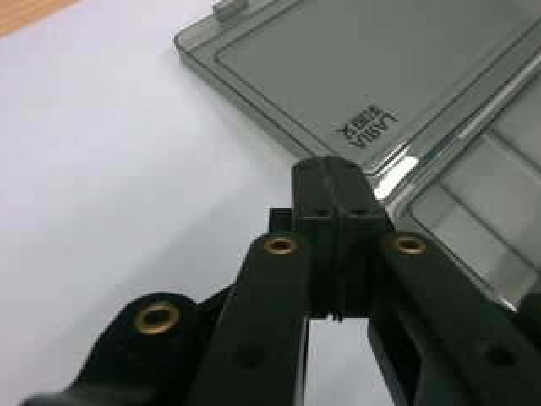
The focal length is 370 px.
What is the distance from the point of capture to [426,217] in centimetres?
16.7

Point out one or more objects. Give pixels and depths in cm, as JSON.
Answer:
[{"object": "lid", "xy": [379, 68], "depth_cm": 19.9}]

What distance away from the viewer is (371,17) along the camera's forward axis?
215mm

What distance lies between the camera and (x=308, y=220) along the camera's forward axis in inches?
3.32

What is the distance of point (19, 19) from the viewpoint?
21.1 centimetres

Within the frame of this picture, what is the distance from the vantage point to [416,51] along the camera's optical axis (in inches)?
8.10

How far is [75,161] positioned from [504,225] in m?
0.197

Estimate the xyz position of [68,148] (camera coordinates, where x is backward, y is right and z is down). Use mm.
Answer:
(-175, -93, -25)

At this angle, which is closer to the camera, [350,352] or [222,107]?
[350,352]

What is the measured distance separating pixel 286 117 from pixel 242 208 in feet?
0.172

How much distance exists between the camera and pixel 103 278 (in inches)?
6.03

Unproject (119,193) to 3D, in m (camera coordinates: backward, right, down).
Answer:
(-0.167, -0.067, -0.004)

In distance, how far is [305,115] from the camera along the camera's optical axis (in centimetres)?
18.4

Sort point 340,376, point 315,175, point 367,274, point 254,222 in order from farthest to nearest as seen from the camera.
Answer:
point 254,222
point 340,376
point 315,175
point 367,274

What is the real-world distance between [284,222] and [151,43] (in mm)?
155

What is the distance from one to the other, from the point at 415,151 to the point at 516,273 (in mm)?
73

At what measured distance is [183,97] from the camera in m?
0.188

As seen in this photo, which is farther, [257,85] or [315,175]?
[257,85]
